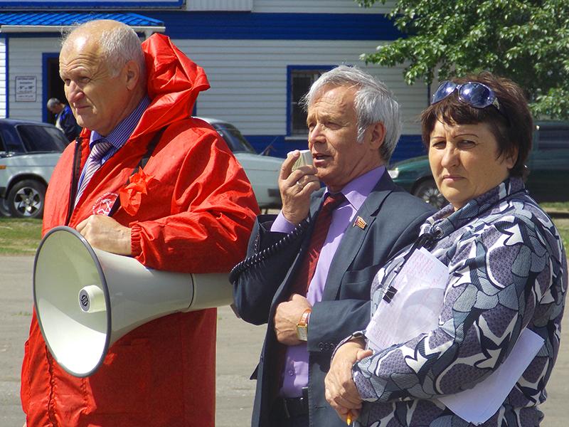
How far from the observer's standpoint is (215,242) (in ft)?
17.8

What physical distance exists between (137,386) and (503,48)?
29695mm

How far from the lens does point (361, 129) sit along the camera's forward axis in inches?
209

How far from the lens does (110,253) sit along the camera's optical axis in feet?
17.2

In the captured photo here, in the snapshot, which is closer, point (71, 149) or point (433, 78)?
point (71, 149)

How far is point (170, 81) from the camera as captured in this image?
5.77 meters

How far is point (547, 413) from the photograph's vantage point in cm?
1060

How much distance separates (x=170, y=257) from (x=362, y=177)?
0.66m

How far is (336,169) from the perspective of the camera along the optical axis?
5.32 meters

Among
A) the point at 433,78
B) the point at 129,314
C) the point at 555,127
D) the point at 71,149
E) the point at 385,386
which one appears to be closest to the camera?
the point at 385,386

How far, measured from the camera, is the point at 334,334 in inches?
189

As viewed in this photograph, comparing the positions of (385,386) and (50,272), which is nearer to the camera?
(385,386)

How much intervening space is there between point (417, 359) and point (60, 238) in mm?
1827

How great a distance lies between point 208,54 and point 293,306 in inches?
1406

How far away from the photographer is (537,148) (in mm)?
30892

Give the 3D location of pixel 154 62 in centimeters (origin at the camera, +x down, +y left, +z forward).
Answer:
(-53, 45, 588)

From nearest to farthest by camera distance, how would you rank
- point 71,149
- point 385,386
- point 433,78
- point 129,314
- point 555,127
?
point 385,386, point 129,314, point 71,149, point 555,127, point 433,78

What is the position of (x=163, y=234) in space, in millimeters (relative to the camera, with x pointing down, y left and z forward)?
(66, 380, 5285)

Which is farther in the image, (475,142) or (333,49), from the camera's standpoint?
(333,49)

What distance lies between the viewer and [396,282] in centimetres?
420

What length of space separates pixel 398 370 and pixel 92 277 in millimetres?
1653

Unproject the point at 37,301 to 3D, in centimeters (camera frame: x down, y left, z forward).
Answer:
(30, 83, 569)

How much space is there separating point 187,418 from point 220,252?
63 cm
